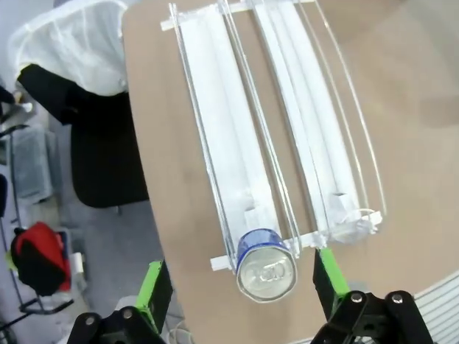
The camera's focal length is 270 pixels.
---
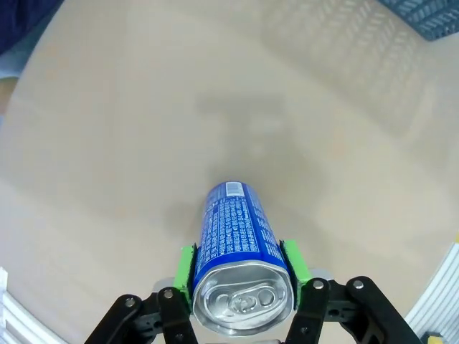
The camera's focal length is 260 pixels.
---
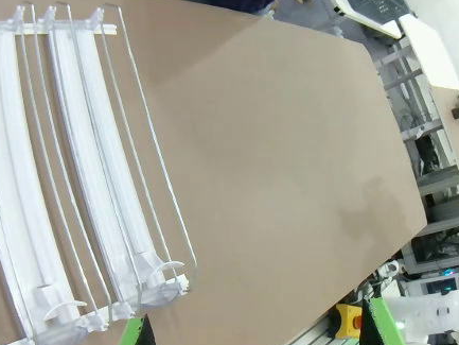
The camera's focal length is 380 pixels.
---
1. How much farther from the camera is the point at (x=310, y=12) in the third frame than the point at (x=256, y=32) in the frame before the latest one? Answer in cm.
237.8 centimetres
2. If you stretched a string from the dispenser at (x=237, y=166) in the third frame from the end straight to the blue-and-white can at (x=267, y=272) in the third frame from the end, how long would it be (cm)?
16.7 centimetres
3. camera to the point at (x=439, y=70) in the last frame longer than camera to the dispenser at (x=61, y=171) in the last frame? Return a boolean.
true
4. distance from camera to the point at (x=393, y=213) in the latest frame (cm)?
91.1 centimetres
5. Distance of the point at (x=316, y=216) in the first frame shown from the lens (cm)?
34.0 centimetres
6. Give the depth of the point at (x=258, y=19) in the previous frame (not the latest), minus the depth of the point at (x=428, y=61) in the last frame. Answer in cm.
-205.0 centimetres
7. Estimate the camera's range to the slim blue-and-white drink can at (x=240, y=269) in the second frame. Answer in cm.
10.5 centimetres
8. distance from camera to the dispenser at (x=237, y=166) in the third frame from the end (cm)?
34.9 centimetres
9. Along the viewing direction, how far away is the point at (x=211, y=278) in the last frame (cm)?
50.3 centimetres
